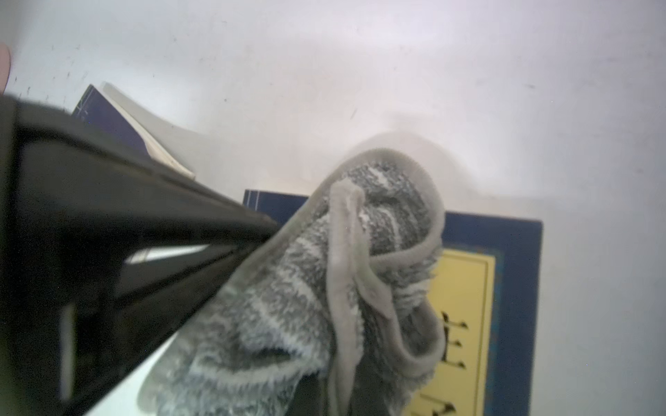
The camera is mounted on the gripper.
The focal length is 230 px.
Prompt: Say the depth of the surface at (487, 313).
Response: 90 mm.

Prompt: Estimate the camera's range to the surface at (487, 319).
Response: 90 mm.

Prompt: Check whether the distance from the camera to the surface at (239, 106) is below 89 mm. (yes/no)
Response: No.

